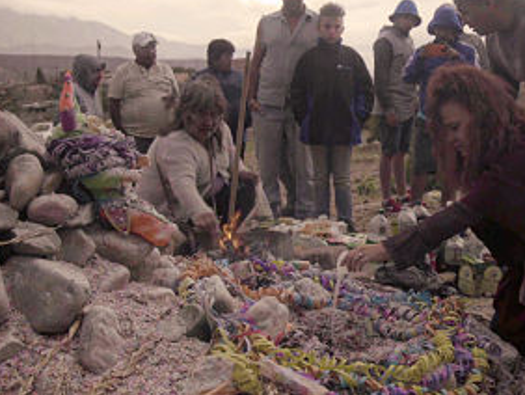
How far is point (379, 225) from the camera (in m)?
5.199
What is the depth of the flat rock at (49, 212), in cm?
302.9
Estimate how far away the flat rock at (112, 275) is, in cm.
315.6
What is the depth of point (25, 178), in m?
3.023
